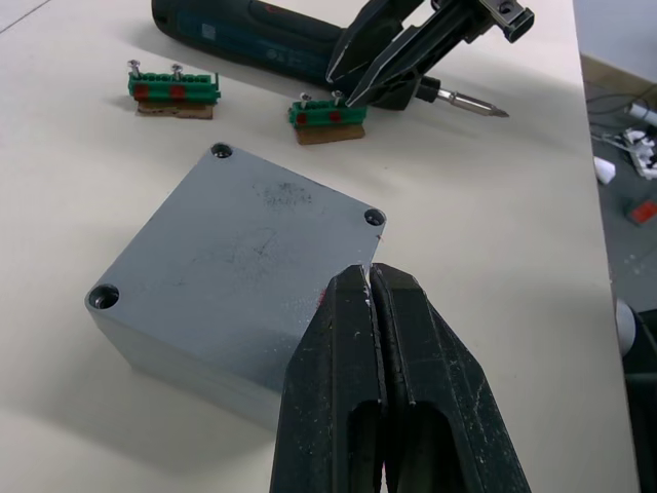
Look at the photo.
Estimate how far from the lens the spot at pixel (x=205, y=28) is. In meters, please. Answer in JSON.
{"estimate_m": 0.236}
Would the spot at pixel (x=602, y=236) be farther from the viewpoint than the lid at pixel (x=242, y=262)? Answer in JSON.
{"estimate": true}
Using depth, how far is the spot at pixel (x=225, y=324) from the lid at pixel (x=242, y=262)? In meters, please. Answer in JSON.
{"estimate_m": 0.022}
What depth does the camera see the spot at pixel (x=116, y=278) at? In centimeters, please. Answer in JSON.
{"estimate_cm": 11.6}
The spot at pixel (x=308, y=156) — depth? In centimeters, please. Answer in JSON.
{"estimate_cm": 23.4}
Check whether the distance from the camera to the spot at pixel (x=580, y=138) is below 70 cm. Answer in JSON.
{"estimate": true}
